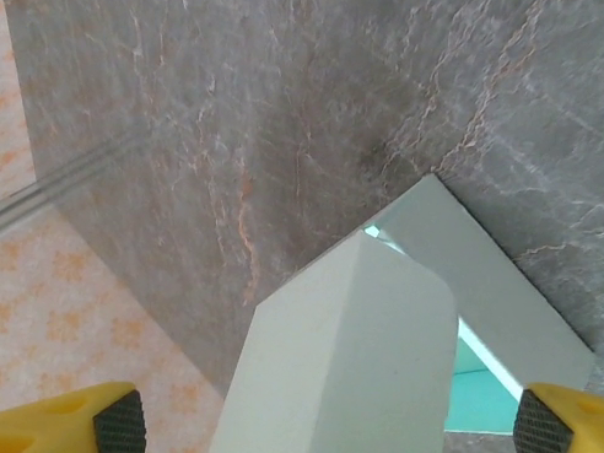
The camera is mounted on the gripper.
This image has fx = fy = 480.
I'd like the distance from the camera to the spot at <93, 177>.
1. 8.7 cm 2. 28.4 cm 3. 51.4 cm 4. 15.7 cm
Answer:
3. 51.4 cm
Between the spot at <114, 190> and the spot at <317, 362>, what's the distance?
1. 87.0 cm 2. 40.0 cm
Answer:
2. 40.0 cm
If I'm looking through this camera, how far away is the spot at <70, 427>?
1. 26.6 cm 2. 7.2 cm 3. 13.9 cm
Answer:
2. 7.2 cm
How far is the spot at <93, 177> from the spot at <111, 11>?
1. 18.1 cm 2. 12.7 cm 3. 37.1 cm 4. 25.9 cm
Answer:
4. 25.9 cm
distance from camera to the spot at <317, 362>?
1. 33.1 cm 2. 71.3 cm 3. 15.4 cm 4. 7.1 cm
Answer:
3. 15.4 cm
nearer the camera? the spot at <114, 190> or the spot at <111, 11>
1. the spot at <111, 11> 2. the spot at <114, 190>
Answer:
1. the spot at <111, 11>
